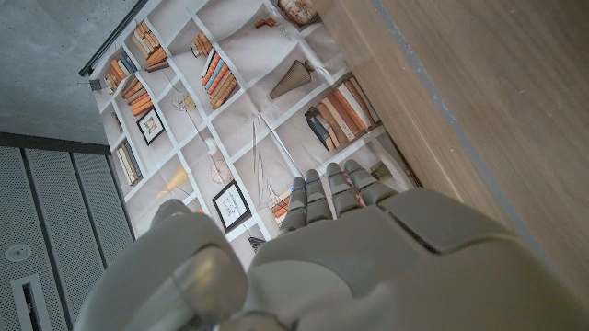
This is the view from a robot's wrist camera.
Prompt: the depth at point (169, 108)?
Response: 69.0 cm

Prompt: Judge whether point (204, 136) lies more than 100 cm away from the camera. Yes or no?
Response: no

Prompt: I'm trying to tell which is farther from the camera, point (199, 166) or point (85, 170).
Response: point (85, 170)

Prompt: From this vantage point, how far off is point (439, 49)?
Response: 20.1 cm

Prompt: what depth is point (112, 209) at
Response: 128.0 cm

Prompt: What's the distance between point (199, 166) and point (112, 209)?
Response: 108.0 cm

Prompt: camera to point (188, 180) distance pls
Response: 63.7 cm

